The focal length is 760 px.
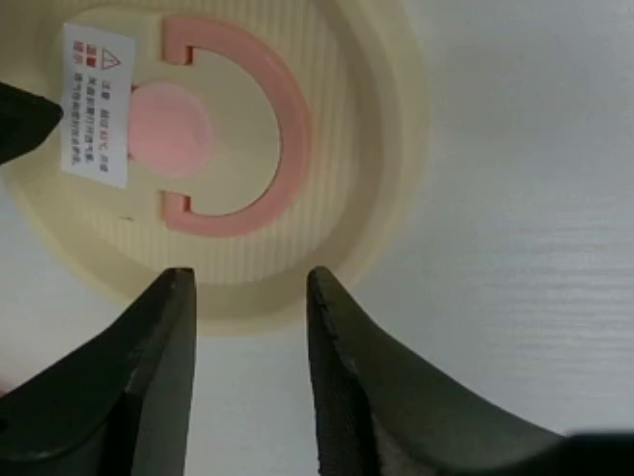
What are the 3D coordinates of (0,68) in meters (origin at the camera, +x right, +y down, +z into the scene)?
(-0.084, -0.045, 0.191)

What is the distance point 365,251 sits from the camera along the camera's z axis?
0.183 meters

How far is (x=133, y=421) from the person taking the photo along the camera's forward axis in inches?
3.03

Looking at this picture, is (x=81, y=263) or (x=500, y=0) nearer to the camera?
(x=500, y=0)

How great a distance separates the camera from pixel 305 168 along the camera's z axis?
0.580 feet

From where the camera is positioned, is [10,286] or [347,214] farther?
[10,286]

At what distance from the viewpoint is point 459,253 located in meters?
0.191

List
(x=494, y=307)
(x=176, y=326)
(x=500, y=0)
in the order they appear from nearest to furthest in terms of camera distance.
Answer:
(x=176, y=326) < (x=500, y=0) < (x=494, y=307)

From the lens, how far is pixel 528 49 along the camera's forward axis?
0.166 metres

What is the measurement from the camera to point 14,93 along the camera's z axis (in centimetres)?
16.4

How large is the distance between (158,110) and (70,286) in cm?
8.4

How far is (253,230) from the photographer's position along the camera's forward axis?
0.189 metres

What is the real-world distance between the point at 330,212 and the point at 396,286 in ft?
0.102

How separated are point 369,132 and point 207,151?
1.56 inches

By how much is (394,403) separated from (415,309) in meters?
0.119

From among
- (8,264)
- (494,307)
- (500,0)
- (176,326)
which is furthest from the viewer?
(8,264)

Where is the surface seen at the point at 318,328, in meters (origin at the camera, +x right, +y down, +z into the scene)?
(0.000, 0.014, 0.116)

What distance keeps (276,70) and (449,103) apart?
41 millimetres

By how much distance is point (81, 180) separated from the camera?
195 millimetres

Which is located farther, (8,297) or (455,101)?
(8,297)

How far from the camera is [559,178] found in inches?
6.94

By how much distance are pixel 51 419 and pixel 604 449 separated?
0.187 feet

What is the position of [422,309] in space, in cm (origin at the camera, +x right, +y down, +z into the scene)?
(2.7, 1.8, 20.1)
